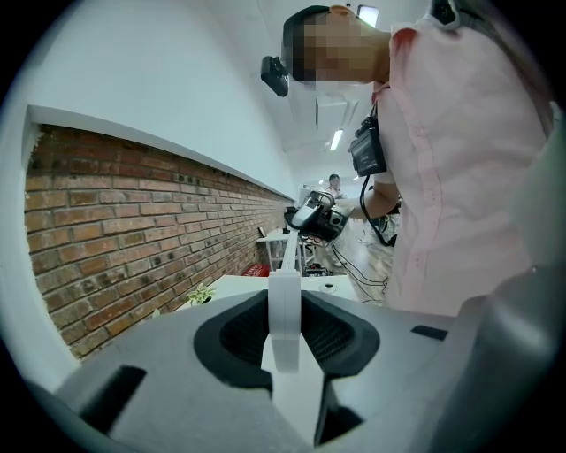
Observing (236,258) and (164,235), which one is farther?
(236,258)

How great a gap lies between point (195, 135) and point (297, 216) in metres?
0.75

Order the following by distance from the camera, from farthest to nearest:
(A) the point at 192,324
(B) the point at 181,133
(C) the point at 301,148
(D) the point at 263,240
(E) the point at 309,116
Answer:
(C) the point at 301,148
(E) the point at 309,116
(D) the point at 263,240
(B) the point at 181,133
(A) the point at 192,324

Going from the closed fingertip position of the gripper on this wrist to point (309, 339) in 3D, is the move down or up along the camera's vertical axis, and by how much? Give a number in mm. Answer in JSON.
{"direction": "down", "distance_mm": 36}

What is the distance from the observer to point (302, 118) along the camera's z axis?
2.54 m

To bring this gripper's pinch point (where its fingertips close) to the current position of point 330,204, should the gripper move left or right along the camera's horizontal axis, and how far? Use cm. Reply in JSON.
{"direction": "right", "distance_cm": 10.4}

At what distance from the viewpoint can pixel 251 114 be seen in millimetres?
1356

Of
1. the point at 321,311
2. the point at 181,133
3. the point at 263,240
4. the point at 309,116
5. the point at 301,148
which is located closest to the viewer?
the point at 321,311

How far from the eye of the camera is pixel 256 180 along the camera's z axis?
1.45m

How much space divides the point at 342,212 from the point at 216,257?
88.4cm

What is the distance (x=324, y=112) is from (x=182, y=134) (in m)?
3.07

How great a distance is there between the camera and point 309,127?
9.554ft

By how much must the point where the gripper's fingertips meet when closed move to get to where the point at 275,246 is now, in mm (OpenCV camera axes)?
(-125, 229, 1622)

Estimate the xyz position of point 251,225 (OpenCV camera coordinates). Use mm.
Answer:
(-374, 0, 1488)

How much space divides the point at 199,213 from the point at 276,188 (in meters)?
1.62

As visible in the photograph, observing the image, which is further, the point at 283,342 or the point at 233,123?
the point at 233,123

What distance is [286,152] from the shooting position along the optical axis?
3866 mm

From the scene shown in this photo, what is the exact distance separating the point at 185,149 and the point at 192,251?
561 mm

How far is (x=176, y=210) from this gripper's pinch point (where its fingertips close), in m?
0.78

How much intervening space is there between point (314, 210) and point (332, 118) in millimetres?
3496

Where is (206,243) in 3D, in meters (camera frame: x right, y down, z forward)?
(-0.513, 0.123, 0.797)

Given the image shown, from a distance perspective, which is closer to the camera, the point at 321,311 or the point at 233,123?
the point at 321,311

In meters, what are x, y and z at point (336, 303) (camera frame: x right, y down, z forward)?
(0.036, 0.054, 0.079)

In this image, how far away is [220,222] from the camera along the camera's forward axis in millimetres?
970

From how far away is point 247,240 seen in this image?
53.22 inches

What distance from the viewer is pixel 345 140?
11.339ft

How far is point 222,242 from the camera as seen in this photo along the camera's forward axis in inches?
37.84
